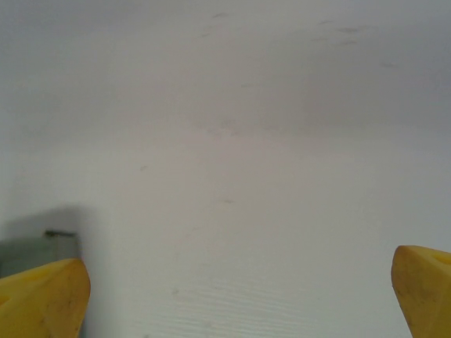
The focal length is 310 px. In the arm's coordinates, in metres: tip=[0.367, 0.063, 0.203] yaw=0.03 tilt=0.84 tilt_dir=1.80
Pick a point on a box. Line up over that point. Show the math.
Box: at (13, 250)
Going straight down, the gripper lands at: (281, 264)
Offset right in the image ~ -0.287 m
Offset up in the image ~ 0.016 m
Image right, in the arm's axes = (cos(yaw), sin(yaw)) = (cos(0.03), sin(0.03)) = (1.000, 0.030)
Image up, in the arm's axes = (-sin(yaw), cos(yaw)) = (-0.030, 1.000)
Move = offset right * image right + offset up * image up = -0.287 * (1.000, 0.030) + 0.016 * (-0.030, 1.000) = (-0.287, 0.007) m
Target = tip + move = (0.367, 0.063) + (-0.287, 0.007) = (0.080, 0.070) m
Length of the move = sqrt((-0.287)**2 + 0.007**2) = 0.287 m
Lined up already (within 0.02 m)? 0.287 >= 0.02, so no
